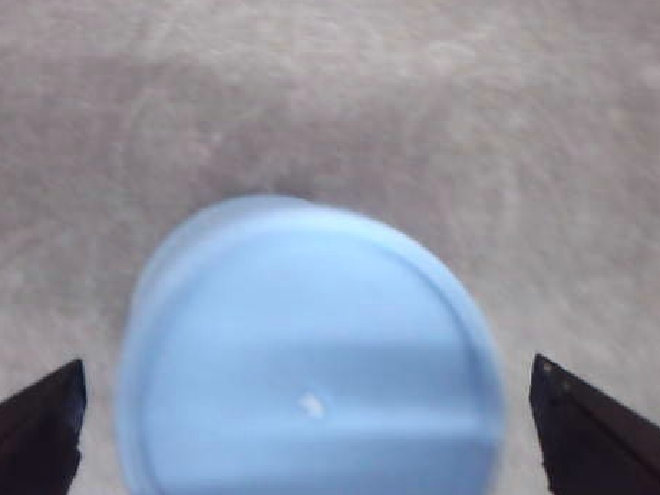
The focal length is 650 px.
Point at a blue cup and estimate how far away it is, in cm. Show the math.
Position in the image: (309, 399)
Endpoints: (119, 381), (498, 381)
Span in pixels = 498 - 119 = 379 px
True span ~ 5.7 cm
Depth = focal length * true span / span in pixels = 650 * 5.7 / 379 = 9.8 cm
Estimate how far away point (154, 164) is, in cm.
20.3
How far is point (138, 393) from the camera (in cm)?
9.2
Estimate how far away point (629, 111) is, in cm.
22.2
